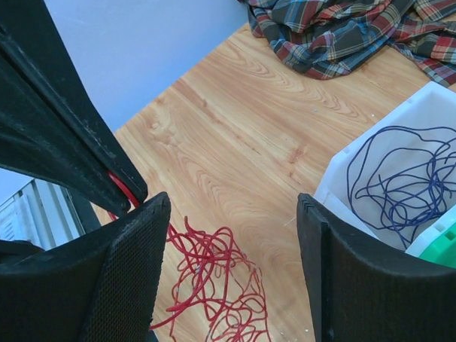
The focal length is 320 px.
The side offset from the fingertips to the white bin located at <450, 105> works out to 0.22 meters right.
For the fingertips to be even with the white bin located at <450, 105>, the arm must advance 0.18 meters.
